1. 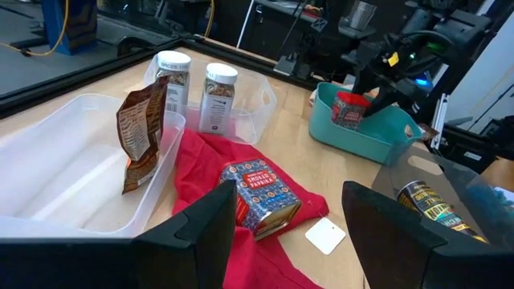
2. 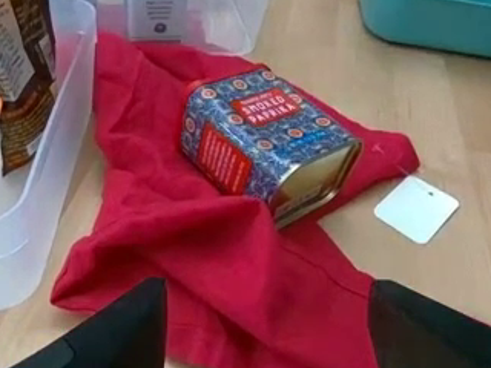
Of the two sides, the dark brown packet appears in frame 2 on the left.
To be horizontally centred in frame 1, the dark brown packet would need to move right.
